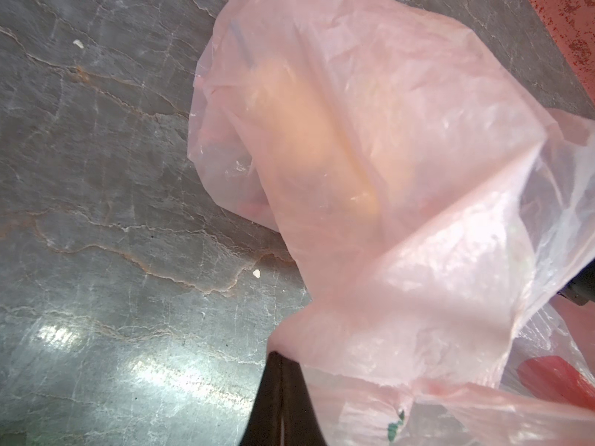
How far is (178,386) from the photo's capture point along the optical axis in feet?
0.561

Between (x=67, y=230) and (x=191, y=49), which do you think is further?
(x=191, y=49)

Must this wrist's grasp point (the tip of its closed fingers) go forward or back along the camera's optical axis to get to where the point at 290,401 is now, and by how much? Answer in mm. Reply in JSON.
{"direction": "back", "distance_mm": 24}

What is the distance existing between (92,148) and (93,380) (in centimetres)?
13.8

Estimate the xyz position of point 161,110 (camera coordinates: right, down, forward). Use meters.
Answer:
(-0.098, -0.076, 0.175)

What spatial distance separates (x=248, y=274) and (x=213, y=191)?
66 millimetres

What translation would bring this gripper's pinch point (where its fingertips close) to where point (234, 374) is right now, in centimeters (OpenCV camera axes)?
(-4.1, 5.7, 9.4)

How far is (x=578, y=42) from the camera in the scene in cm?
46.9

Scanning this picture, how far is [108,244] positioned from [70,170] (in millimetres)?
49

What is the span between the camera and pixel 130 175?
0.164 metres

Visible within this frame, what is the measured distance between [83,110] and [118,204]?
60mm

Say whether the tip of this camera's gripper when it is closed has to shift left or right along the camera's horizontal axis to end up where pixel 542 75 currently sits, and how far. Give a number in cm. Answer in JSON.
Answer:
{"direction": "right", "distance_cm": 40.2}

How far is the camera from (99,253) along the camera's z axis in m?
0.154

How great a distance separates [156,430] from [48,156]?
18.0cm

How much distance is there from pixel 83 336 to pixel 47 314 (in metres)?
0.024

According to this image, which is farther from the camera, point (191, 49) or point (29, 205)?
point (191, 49)

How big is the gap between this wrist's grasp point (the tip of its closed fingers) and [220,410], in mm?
129

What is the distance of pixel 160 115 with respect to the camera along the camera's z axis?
0.572 ft

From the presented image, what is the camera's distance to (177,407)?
17.0 cm

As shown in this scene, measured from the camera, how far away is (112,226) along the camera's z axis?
6.22 inches

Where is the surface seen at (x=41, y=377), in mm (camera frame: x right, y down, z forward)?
(-151, 85, 139)

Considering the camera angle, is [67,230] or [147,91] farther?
[147,91]

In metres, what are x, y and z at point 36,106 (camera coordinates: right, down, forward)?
(-0.160, -0.067, 0.143)

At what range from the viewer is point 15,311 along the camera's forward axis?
13.5cm

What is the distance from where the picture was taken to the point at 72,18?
153 millimetres
